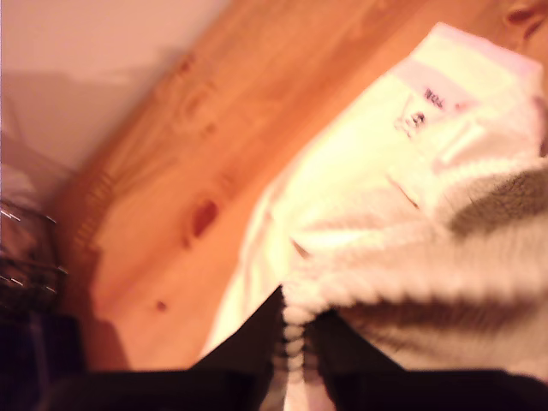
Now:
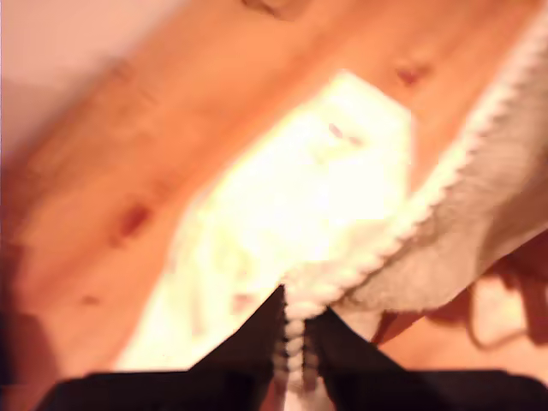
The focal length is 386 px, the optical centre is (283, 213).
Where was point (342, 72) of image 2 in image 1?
[438, 25]
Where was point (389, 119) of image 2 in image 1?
[506, 73]
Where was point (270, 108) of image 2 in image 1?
[348, 81]
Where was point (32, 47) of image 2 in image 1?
[98, 46]
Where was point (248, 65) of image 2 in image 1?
[320, 37]
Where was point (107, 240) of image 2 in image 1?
[177, 241]
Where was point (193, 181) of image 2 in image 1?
[265, 172]
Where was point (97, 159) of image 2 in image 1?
[166, 158]
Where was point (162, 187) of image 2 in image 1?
[231, 181]
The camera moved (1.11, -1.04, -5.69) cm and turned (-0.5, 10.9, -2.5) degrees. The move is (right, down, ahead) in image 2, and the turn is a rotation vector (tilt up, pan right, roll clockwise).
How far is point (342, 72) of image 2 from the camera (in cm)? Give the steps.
Match in image 1: (438, 25)
Lens distortion: small
With the camera's turn undone = (438, 25) rotated by (0.5, -10.9, 2.5) degrees = (366, 37)
Shift in y = 37 - 72 = -35 px
Pixels from centre = 37 - 213 = -176 px
Depth = (focal length * move down - pixels from centre * move ahead) / shift = (386 * (-1.04) - (-176) * (-5.69)) / (-35) = (-401.44 - 1001.44) / (-35) = -1402.88 / (-35) = 40.1 cm
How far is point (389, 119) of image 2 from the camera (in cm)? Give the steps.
Match in image 1: (506, 73)
Lens distortion: small
With the camera's turn undone = (506, 73) rotated by (0.5, -10.9, 2.5) degrees = (423, 89)
Shift in x = 423 - 389 = 34 px
Pixels from centre = 423 - 283 = 140 px
Depth = (focal length * move right - pixels from centre * move ahead) / shift = (386 * 1.11 - 140 * (-5.69)) / 34 = (428.46 - (-796.6)) / 34 = 1225.06 / 34 = 36.0 cm
